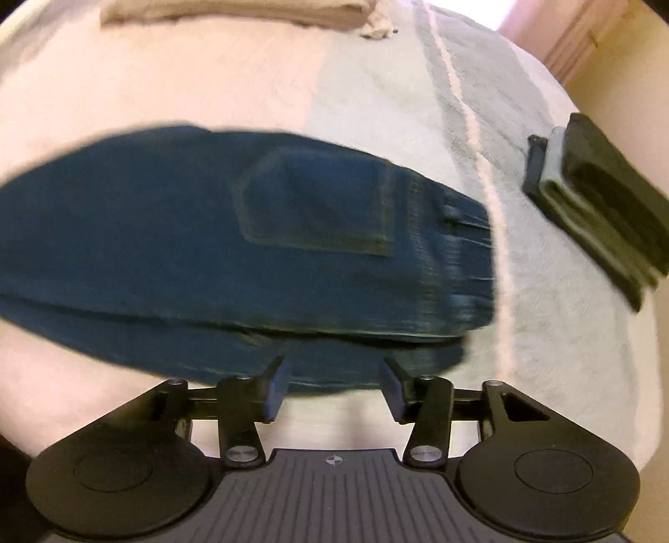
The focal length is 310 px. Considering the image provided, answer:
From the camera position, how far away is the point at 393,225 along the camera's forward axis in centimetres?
26.2

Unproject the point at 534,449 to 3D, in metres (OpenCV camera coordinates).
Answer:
(0.046, 0.035, 0.052)

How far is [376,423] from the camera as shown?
22.0 cm

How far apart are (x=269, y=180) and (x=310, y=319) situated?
0.136 meters

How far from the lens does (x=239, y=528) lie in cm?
3.8

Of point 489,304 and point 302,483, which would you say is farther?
point 489,304

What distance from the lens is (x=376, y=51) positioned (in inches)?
18.07

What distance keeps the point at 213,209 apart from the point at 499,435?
259 mm

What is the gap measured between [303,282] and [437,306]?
0.110 m

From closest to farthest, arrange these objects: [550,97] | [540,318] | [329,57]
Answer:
[540,318]
[329,57]
[550,97]

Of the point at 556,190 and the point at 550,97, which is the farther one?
the point at 550,97

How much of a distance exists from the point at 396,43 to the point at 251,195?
547mm

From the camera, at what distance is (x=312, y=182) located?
26.3 cm

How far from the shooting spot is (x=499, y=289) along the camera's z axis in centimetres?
30.1

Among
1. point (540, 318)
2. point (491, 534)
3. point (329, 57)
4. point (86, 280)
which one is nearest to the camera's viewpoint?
point (491, 534)

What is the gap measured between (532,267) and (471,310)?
15.2cm

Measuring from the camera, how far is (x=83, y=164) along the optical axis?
24.1 cm

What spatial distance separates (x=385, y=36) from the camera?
49.9 cm

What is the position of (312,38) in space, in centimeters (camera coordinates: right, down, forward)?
(-2.8, -48.6, 44.8)

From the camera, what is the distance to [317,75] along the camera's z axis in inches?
15.40

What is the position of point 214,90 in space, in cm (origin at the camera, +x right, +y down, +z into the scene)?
(-15.7, -28.3, 34.7)

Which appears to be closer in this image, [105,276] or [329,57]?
[105,276]

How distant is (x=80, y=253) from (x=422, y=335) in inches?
12.04
